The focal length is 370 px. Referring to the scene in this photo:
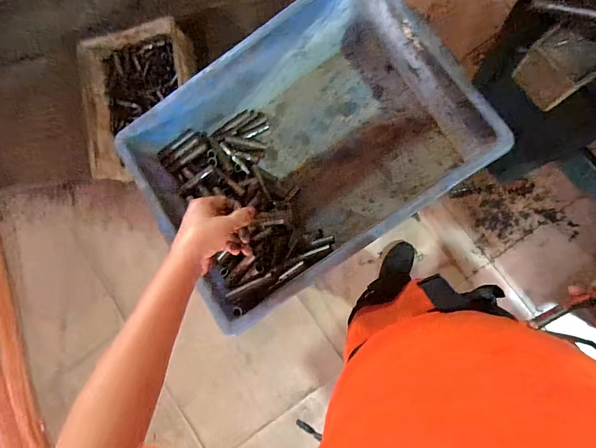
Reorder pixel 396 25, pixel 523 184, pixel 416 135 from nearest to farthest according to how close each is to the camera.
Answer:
pixel 396 25, pixel 416 135, pixel 523 184

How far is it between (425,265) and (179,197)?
36.01 inches

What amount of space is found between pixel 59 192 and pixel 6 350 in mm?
690

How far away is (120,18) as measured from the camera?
1379 mm

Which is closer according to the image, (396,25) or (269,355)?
(396,25)

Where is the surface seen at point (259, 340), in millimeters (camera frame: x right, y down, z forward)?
(-136, 427, 1408)

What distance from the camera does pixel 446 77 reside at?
502 millimetres

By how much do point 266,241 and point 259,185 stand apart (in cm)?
12.3

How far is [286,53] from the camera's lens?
626 millimetres

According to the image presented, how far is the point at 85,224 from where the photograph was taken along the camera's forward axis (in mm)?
1642

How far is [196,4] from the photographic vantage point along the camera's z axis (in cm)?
146.8

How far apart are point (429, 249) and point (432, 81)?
2.690 feet

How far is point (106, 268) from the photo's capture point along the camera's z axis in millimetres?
1651

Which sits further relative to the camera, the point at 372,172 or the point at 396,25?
the point at 372,172

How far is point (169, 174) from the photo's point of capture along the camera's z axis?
66.3 centimetres

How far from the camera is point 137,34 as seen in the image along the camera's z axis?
4.381 feet

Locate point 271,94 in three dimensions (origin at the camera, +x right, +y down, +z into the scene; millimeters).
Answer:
(-49, -249, 710)

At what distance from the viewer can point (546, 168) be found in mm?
1171

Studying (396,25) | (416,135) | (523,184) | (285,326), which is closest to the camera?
(396,25)

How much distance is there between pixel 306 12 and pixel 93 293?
5.025 ft

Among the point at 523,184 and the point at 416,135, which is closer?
the point at 416,135

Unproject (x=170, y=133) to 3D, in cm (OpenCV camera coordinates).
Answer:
(-20.8, -15.1, 62.6)

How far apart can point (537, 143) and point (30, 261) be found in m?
2.041
